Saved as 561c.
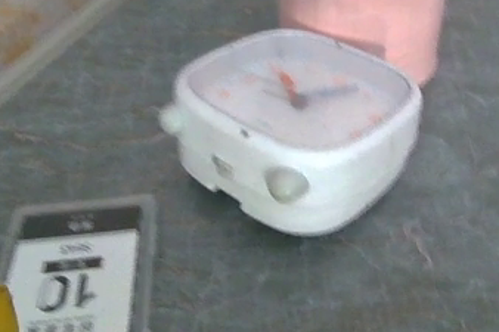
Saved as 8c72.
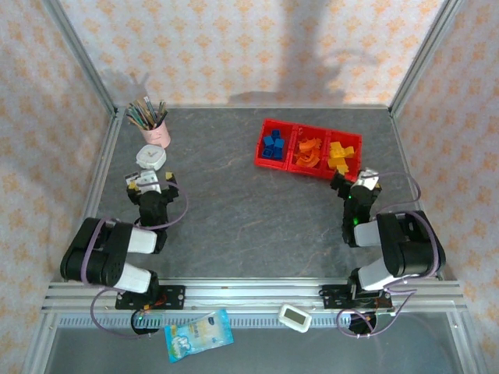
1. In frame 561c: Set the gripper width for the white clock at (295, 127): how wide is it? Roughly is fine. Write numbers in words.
Ten centimetres
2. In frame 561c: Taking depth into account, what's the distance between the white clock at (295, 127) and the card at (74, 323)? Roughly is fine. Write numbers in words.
Ten centimetres
